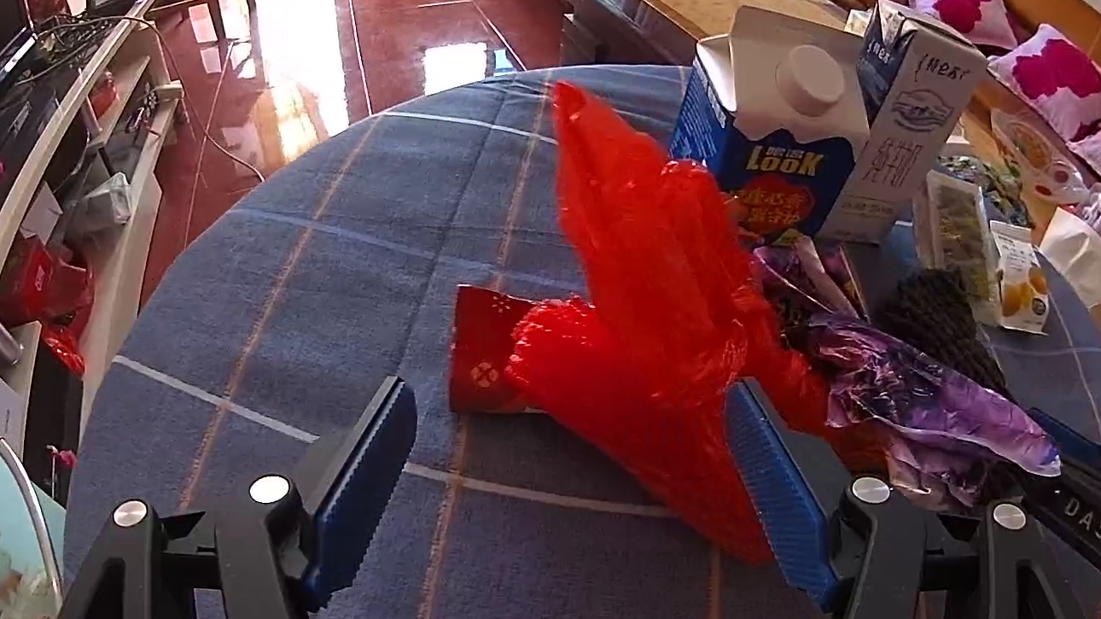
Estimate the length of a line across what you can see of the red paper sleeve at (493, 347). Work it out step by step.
Actual size ~ 4.3 cm
Edge pixels: (491, 413), (495, 291)
Size in pixels = sqrt((495 - 491)**2 + (413 - 291)**2) = 122 px
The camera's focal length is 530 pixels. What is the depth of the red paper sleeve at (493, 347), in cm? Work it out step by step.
Distance = focal length * actual size / size in pixels = 530 * 4.3 / 122 = 18.7 cm
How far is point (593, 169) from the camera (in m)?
0.127
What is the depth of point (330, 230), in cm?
21.9
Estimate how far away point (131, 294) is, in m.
0.767
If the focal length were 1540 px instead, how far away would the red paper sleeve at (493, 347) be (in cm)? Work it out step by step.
Distance = focal length * actual size / size in pixels = 1540 * 4.3 / 122 = 54.3 cm
